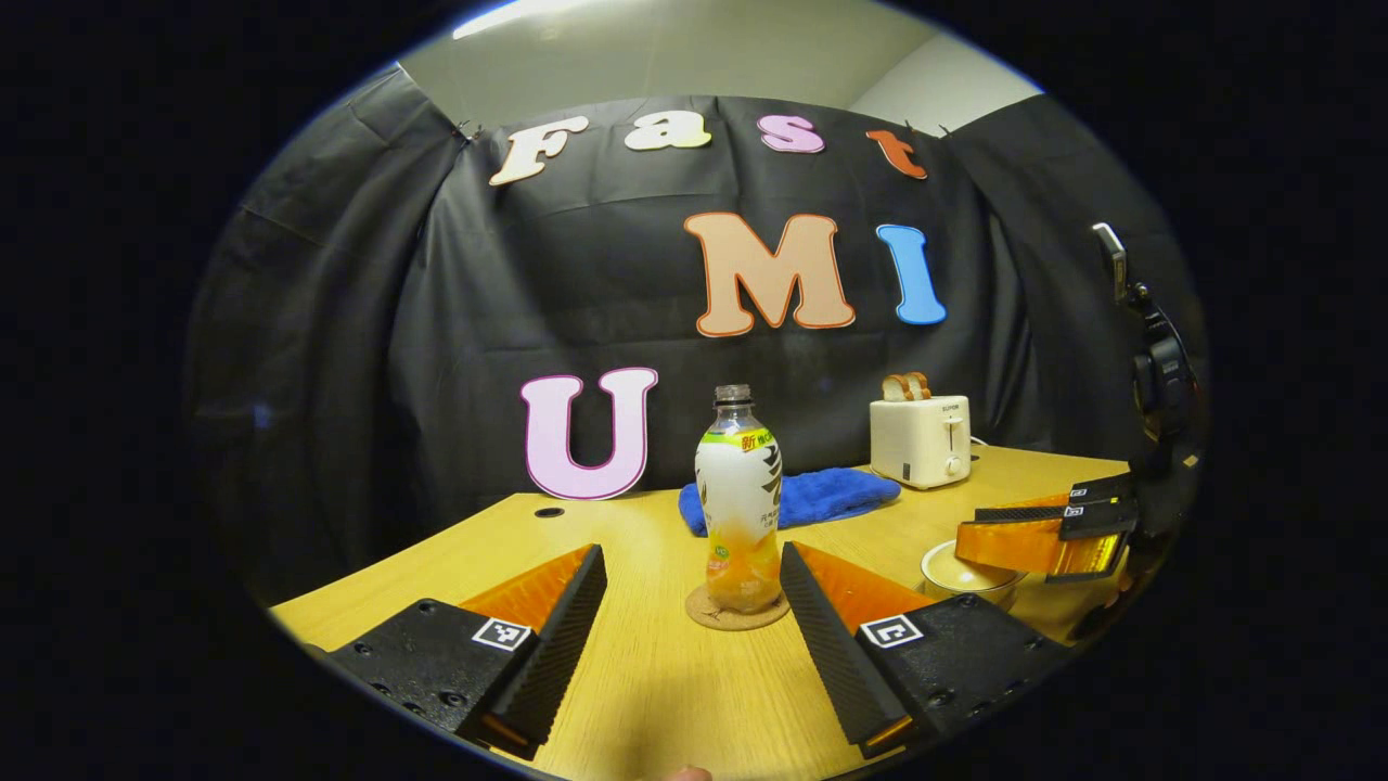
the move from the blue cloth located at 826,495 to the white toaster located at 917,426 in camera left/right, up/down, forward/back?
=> 16.3 cm right; 10.7 cm up; 0.8 cm forward
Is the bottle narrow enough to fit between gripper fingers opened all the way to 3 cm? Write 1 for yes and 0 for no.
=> 0
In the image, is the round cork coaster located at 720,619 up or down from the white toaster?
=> Down
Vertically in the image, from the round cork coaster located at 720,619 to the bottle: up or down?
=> Up
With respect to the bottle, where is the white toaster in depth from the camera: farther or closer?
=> Farther
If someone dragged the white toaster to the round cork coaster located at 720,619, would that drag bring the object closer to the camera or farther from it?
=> Closer
